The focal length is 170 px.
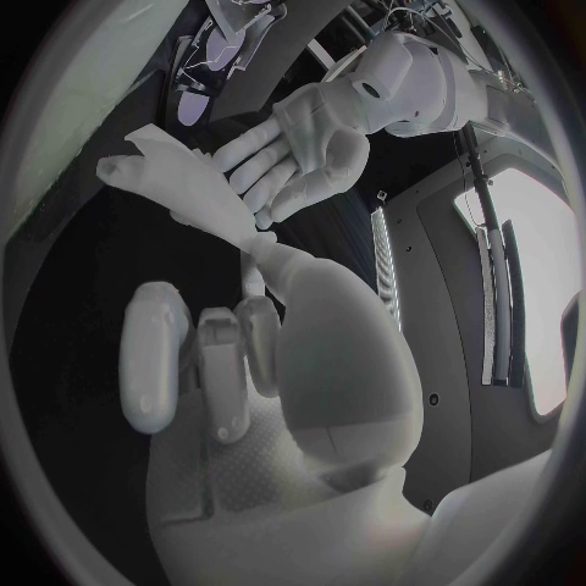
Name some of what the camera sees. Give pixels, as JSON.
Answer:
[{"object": "folded white sheet face mask", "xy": [181, 183]}]

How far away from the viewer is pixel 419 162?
5.322ft

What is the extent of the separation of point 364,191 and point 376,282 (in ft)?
4.403

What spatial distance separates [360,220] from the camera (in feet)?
6.521

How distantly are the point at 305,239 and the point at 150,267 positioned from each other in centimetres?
85.5

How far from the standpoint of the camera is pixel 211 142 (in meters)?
0.637

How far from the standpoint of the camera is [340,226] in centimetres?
146.2

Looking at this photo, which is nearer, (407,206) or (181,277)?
(181,277)

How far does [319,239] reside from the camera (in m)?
1.147

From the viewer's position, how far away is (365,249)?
1832mm

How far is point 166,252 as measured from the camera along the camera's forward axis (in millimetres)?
438

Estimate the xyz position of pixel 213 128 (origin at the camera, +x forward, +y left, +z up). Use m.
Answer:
(0.654, 0.401, 0.700)

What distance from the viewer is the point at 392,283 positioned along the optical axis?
65.89 inches

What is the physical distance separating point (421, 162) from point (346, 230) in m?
1.648

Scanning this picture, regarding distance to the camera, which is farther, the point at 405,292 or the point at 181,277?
the point at 405,292

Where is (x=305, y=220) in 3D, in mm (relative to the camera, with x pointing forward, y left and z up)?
(1079, -119, 397)

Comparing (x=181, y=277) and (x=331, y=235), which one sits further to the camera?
(x=331, y=235)

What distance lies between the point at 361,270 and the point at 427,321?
2.512 feet
